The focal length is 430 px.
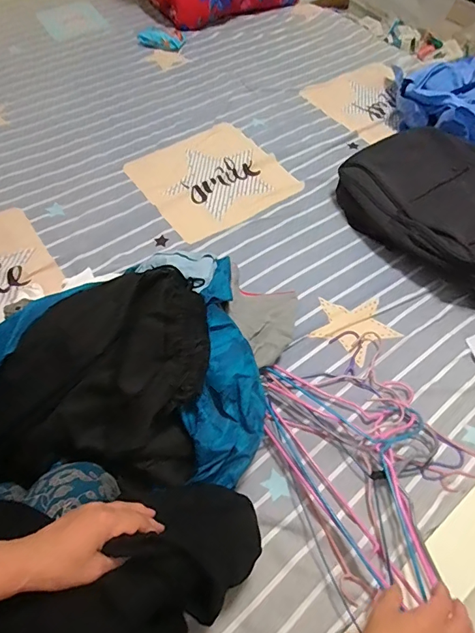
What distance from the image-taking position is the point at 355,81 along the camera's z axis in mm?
1304

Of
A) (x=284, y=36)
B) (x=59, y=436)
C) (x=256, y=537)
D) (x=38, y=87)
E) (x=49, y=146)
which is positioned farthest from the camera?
(x=284, y=36)

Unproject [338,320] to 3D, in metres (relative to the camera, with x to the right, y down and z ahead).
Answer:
(0.195, 0.008, 0.820)

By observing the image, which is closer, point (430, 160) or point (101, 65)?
point (430, 160)

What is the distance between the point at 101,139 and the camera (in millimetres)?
1139

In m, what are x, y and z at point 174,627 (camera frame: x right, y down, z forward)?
(-0.067, 0.332, 0.455)

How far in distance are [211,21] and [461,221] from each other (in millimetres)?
1184

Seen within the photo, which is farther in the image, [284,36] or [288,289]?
[284,36]

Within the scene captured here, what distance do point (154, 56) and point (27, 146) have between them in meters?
0.549

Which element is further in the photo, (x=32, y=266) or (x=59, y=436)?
(x=32, y=266)

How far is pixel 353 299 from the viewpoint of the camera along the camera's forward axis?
2.799 feet

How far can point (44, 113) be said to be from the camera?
3.922 feet

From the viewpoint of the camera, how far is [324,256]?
927mm

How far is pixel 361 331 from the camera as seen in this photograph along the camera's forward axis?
2.638ft

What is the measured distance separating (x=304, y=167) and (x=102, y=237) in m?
0.526

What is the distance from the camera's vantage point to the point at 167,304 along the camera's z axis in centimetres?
59.8

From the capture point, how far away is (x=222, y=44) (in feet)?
4.657

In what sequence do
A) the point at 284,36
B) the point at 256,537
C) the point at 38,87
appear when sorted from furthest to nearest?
1. the point at 284,36
2. the point at 38,87
3. the point at 256,537

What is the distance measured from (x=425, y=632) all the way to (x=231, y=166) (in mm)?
962

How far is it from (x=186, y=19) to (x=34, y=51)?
0.516m

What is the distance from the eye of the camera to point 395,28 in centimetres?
203.1

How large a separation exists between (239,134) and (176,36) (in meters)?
0.536

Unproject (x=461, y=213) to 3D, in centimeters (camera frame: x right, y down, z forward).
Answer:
(45.3, -20.8, 86.0)
